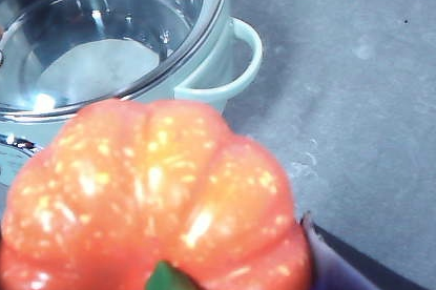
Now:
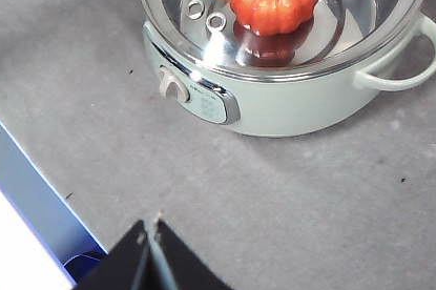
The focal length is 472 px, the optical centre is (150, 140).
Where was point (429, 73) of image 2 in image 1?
[250, 72]
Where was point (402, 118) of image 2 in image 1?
[253, 142]
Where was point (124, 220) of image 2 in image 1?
out of view
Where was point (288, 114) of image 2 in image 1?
hidden
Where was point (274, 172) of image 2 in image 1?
hidden
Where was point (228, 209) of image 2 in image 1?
out of view
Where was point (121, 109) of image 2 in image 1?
out of view
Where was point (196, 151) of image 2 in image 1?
hidden
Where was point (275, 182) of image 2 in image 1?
hidden
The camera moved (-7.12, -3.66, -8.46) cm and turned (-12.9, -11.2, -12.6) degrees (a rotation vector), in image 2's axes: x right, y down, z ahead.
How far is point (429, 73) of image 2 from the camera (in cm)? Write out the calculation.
Same point in image 1: (250, 72)
Lens distortion: small
Without the rotation = (250, 72) rotated by (12.9, 11.2, 12.6) degrees = (388, -12)
Shift in y = -12 - 73 = -85 px
Pixels from centre = -12 - 140 = -152 px
Depth = (focal length * move down - pixels from centre * move ahead) / shift = (472 * (-3.66) - (-152) * (-8.46)) / (-85) = (-1727.52 - 1285.92) / (-85) = -3013.44 / (-85) = 35.5 cm
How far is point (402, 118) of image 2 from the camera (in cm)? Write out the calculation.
Same point in image 1: (253, 142)
Lens distortion: small
Without the rotation = (253, 142) rotated by (12.9, 11.2, 12.6) degrees = (367, 67)
Shift in y = 67 - 118 = -51 px
Pixels from centre = 67 - 140 = -73 px
Depth = (focal length * move down - pixels from centre * move ahead) / shift = (472 * (-3.66) - (-73) * (-8.46)) / (-51) = (-1727.52 - 617.58) / (-51) = -2345.1 / (-51) = 46.0 cm
